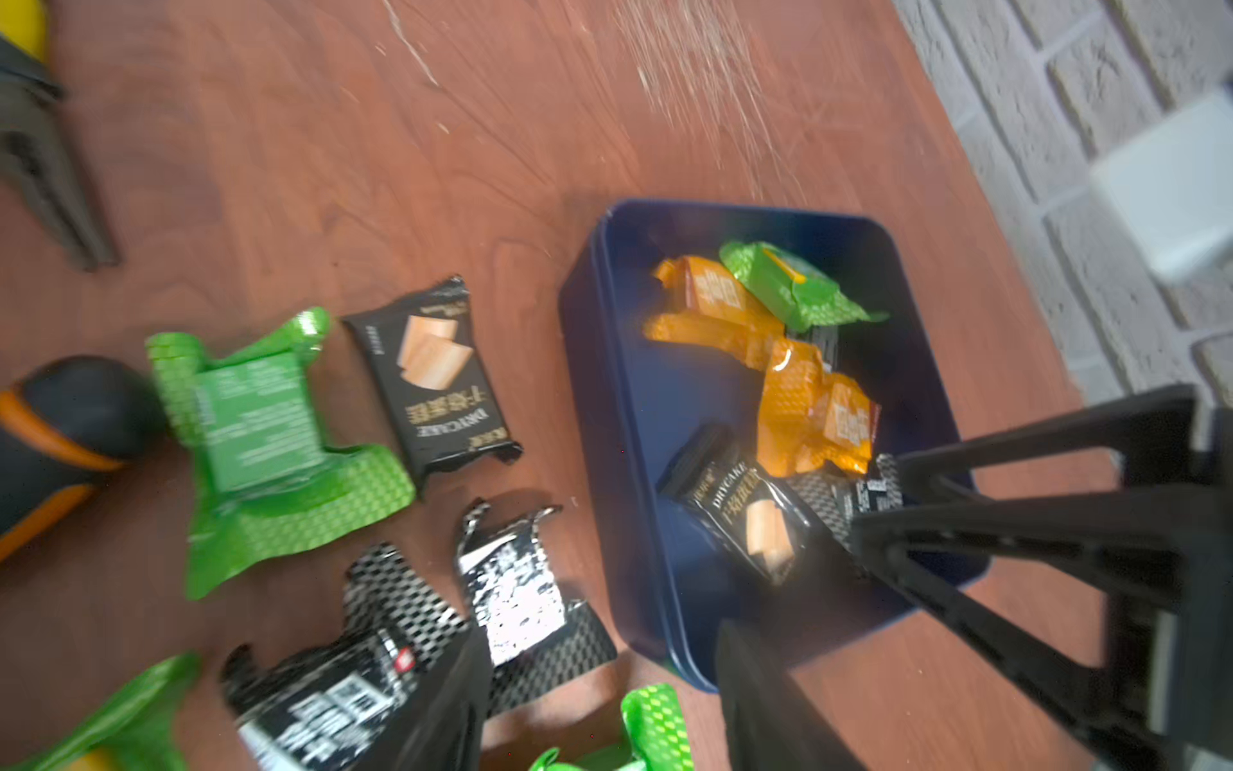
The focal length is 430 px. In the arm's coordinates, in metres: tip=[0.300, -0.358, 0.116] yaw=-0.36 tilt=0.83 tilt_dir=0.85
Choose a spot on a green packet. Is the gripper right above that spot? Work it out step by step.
Green packet: at (798, 293)
Where the gripper would land: (533, 595)
Gap right in the picture ≈ 0.126 m
Gap up in the picture ≈ 0.134 m
Picture right, in the arm's axes = (cos(yaw), sin(yaw)) = (cos(-0.36), sin(-0.36)) = (0.936, -0.352)
Picture up, in the arm's axes = (-sin(yaw), cos(yaw)) = (0.352, 0.936)
Move = gap right × picture right + gap up × picture up = 0.126 × (0.936, -0.352) + 0.134 × (0.352, 0.936) = (0.165, 0.081) m
Target = tip + move = (0.300, -0.358) + (0.165, 0.081) = (0.465, -0.277) m
Length of the move = √(0.165² + 0.081²) = 0.184 m
Lined up (within 0.02 m)? 0.184 ≥ 0.02, so no
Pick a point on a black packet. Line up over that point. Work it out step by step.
Black packet: at (438, 397)
Where the gripper would land: (533, 595)
Gap right in the picture ≈ -0.042 m
Gap up in the picture ≈ 0.073 m
Picture right, in the arm's axes = (cos(yaw), sin(yaw)) = (cos(-0.36), sin(-0.36)) = (0.936, -0.352)
Picture up, in the arm's axes = (-sin(yaw), cos(yaw)) = (0.352, 0.936)
Move = gap right × picture right + gap up × picture up = -0.042 × (0.936, -0.352) + 0.073 × (0.352, 0.936) = (-0.014, 0.083) m
Target = tip + move = (0.300, -0.358) + (-0.014, 0.083) = (0.286, -0.275) m
Length of the move = √((-0.014)² + 0.083²) = 0.084 m
Lined up before moving (within 0.02 m)? 0.084 ≥ 0.02, so no
